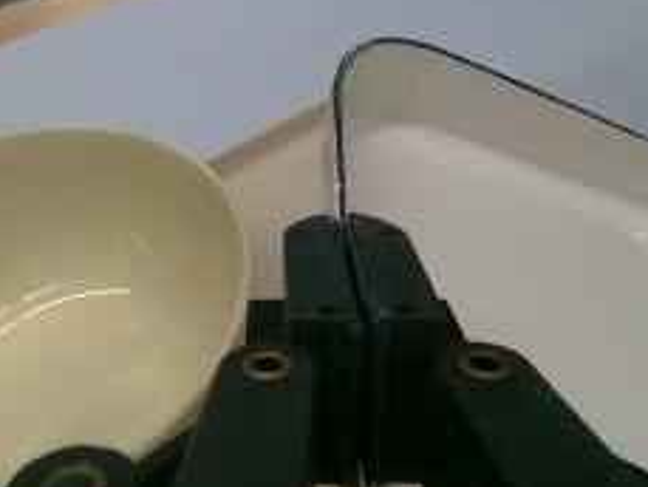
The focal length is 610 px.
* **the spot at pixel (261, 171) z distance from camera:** 265 mm
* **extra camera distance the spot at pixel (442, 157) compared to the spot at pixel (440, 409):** 89 mm
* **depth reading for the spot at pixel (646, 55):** 334 mm
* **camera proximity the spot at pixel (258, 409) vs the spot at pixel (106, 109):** the spot at pixel (258, 409)
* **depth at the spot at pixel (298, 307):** 76 mm
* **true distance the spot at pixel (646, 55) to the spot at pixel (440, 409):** 332 mm
